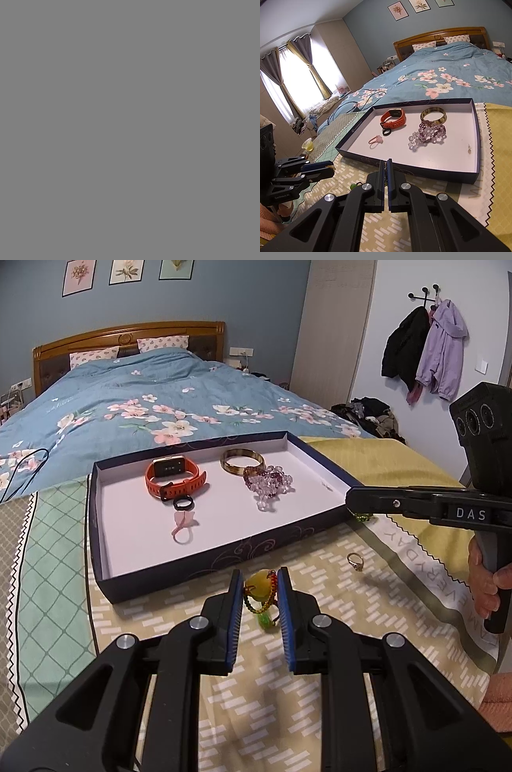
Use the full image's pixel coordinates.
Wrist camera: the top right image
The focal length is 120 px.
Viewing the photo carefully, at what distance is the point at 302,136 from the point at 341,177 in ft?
6.67

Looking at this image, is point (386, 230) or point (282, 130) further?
point (282, 130)

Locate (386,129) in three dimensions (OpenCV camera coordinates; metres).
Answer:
(0.000, 0.008, 0.300)

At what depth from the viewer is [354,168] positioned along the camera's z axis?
24.0 centimetres

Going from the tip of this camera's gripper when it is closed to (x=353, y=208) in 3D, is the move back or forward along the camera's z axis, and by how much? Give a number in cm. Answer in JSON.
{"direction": "back", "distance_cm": 7.2}

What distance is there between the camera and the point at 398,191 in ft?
0.25

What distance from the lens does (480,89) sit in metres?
0.41

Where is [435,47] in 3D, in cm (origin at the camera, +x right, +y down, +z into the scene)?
(78.4, -126.7, 147.6)

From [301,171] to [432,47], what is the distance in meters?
2.12

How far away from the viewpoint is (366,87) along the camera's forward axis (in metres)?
1.23

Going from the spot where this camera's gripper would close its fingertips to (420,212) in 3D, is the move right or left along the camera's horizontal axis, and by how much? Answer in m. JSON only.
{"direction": "right", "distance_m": 0.020}

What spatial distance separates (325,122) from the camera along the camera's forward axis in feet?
3.45

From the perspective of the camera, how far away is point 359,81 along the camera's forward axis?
2632 millimetres

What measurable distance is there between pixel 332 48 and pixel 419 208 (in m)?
2.86

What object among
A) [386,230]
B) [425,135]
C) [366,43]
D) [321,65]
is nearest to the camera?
[386,230]

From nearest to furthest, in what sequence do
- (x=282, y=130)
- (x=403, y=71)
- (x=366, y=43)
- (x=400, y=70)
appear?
(x=403, y=71), (x=400, y=70), (x=282, y=130), (x=366, y=43)

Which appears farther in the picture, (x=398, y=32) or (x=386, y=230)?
(x=398, y=32)

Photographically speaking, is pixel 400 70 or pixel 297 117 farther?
pixel 297 117

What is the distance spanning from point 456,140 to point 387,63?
266.7 centimetres

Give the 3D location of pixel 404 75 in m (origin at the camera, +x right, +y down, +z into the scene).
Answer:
(0.146, -0.403, 0.890)

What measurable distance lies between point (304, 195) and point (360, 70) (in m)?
2.90

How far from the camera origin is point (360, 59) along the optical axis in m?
2.59

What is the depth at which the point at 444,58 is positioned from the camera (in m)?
1.05

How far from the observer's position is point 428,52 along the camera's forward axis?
1493 millimetres

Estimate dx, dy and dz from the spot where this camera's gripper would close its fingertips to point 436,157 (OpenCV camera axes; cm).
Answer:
(8.6, 0.6, 5.7)

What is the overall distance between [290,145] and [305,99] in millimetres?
1009

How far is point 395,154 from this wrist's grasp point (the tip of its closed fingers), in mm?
102
